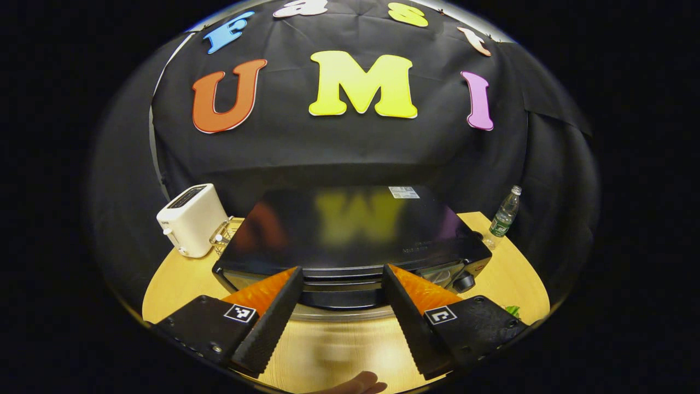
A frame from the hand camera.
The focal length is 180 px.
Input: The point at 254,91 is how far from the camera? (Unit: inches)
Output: around 14.9 in
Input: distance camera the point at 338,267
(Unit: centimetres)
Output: around 14.4 cm
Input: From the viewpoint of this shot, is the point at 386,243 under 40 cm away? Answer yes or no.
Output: yes
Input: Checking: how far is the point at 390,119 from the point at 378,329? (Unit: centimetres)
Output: around 58.9 cm
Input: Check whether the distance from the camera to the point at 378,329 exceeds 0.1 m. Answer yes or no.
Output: yes
